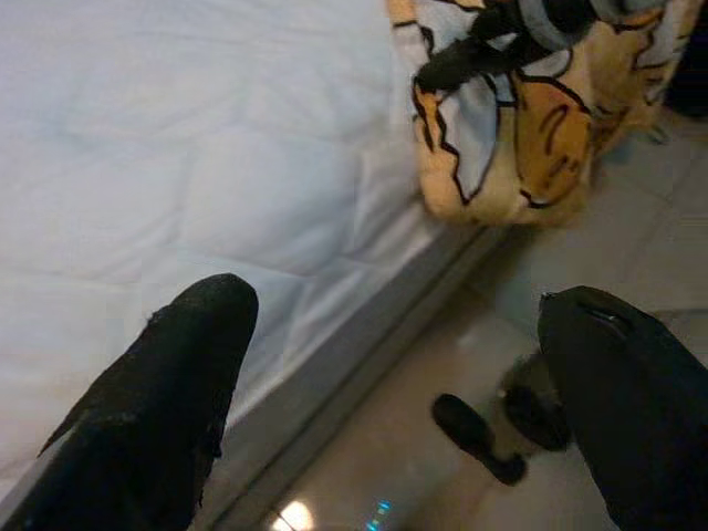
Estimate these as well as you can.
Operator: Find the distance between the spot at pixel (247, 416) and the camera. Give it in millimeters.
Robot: 330 millimeters
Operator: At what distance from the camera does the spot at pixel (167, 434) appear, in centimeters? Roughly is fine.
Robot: 6 centimeters
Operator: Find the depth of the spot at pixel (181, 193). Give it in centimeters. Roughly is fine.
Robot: 29 centimeters
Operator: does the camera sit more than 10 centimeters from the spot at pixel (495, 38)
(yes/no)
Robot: yes
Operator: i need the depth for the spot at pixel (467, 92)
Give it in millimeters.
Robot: 360 millimeters
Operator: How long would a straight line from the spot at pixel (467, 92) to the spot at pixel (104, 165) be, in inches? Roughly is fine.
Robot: 11 inches
